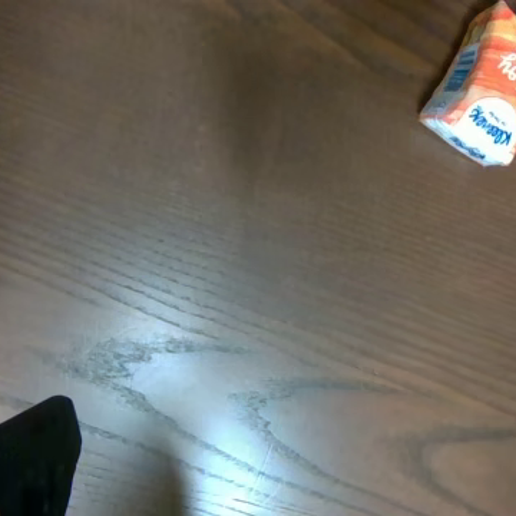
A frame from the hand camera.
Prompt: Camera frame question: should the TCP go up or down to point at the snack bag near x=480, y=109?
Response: up

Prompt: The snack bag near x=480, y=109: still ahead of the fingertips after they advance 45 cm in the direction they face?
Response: No

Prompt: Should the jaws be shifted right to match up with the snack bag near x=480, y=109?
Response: Yes

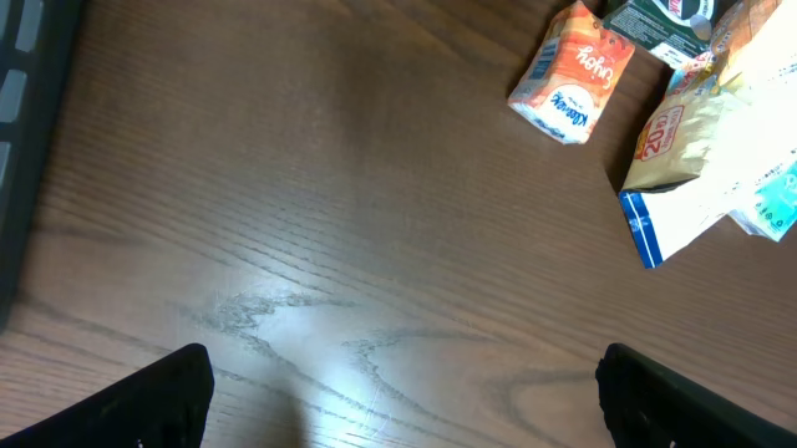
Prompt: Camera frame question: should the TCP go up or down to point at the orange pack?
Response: up

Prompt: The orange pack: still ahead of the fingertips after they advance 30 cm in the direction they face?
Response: No

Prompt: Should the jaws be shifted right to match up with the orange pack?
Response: Yes

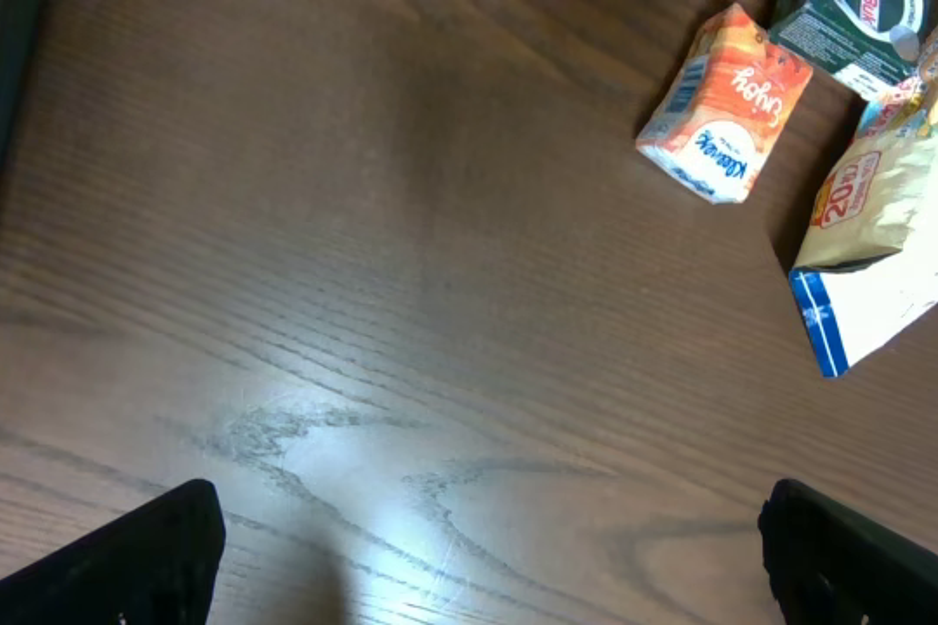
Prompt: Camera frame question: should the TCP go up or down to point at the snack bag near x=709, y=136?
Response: up

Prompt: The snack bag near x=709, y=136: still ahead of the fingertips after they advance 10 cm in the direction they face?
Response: Yes

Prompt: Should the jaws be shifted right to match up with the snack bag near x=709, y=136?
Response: Yes

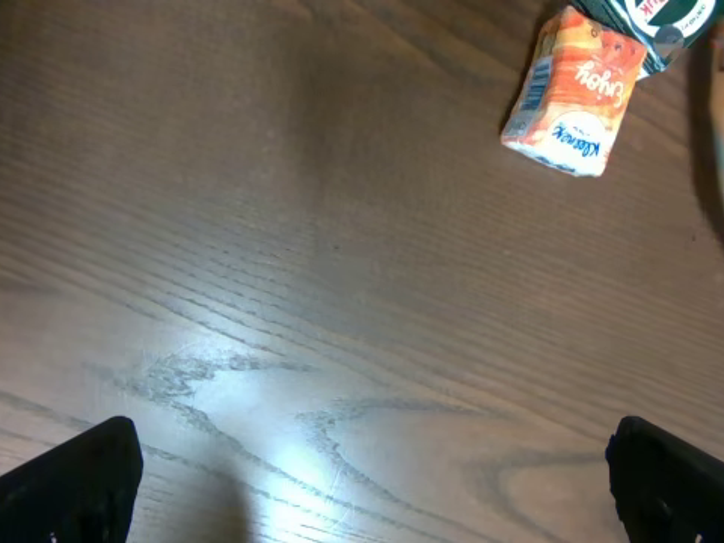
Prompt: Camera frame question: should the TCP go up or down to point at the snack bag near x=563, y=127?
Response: up

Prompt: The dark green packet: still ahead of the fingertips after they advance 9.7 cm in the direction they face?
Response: Yes

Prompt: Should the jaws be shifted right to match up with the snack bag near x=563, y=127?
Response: Yes

